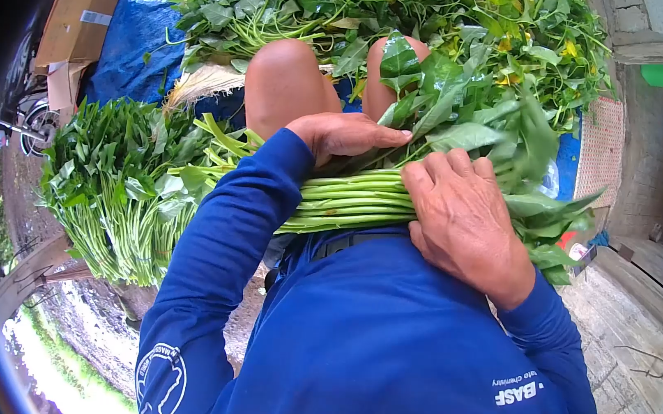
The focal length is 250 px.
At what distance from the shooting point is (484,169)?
226mm

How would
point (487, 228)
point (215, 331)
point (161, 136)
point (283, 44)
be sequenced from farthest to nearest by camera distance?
point (161, 136) → point (283, 44) → point (215, 331) → point (487, 228)

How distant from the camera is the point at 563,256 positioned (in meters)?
0.18

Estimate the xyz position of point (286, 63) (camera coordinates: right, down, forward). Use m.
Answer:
(-0.065, -0.187, 0.290)

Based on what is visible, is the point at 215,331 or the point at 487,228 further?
the point at 215,331

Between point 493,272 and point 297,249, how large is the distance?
0.922 ft

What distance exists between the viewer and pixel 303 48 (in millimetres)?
304

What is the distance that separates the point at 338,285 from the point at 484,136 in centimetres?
24.2

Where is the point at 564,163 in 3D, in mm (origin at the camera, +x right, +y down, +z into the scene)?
(817, -166, 602)

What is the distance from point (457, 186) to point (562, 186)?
32.37 inches

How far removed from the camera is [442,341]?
0.18 m

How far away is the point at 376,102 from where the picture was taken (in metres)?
0.36

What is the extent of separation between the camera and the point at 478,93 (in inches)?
11.81

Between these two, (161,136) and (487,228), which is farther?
(161,136)

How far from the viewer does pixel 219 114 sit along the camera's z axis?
2.259 feet

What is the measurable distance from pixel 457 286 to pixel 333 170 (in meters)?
0.22

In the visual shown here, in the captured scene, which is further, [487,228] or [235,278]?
[235,278]

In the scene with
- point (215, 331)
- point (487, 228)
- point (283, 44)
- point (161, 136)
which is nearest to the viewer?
point (487, 228)

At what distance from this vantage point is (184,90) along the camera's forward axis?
509mm

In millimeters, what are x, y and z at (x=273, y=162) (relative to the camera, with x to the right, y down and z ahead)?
(-61, -46, 258)

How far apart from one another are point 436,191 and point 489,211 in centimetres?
5.6

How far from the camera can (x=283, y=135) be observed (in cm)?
26.3

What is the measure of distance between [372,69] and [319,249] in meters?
0.28
